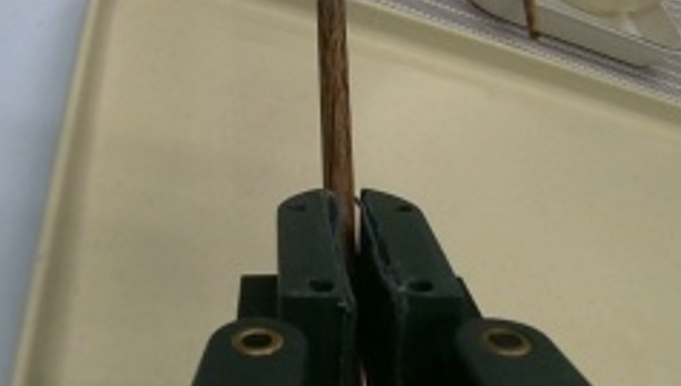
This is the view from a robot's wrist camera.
Operator: In terms of distance from the camera, does point [447, 375] exceed point [387, 138]?
1. No
2. Yes
Robot: 1.
Operator: Range to point [588, 224]?
1. 493 mm
2. 245 mm
3. 122 mm
4. 992 mm
Robot: 2.
Operator: Give me the depth of point [187, 233].
1. 297 mm
2. 160 mm
Robot: 2.
Operator: Checking: how far is point [187, 104] from my camera right now?
1. 401 mm
2. 274 mm
3. 187 mm
Robot: 3.
